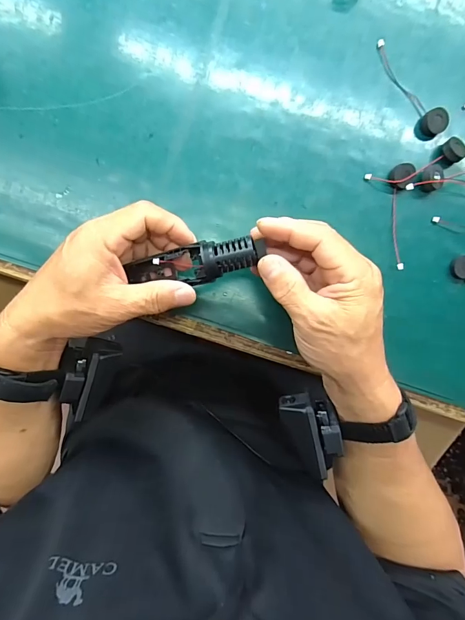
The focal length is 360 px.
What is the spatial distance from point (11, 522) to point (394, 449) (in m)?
0.28

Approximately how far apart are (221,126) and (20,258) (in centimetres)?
21.5

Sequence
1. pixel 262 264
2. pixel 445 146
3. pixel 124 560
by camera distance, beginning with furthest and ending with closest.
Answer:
pixel 445 146
pixel 262 264
pixel 124 560

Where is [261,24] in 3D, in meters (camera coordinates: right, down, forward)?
(0.026, -0.248, 0.311)

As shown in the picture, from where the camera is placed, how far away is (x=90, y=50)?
12.30 inches

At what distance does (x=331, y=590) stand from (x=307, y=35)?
0.43 m

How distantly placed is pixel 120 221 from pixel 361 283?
171 millimetres

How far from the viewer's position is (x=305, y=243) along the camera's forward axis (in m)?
0.25

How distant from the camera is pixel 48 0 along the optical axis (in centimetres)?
30.9

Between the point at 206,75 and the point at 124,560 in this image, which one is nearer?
the point at 124,560

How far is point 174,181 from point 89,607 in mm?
302

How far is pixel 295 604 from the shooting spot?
21.2 cm

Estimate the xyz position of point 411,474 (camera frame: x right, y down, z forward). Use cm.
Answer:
(14.3, 13.2, 28.8)

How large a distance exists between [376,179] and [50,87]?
30.0cm

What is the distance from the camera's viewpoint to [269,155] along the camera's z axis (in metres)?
0.32

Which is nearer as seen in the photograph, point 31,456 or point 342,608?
point 342,608

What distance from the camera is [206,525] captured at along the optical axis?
24.3 centimetres

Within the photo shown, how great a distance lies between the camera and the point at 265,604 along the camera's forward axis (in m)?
0.20

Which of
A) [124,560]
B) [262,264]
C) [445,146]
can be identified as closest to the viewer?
[124,560]

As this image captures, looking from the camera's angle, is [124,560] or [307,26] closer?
[124,560]

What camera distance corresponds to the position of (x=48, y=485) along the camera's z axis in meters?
0.28

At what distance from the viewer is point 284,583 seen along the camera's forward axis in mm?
223

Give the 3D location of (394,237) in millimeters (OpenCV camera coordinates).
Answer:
(146, -65, 323)
